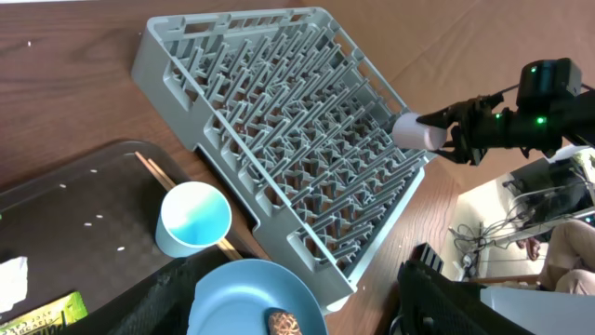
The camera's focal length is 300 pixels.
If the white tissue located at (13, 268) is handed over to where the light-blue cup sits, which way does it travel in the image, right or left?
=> right
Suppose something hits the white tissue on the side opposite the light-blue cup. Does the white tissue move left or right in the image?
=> right
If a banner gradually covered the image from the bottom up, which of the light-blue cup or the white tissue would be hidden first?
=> the white tissue
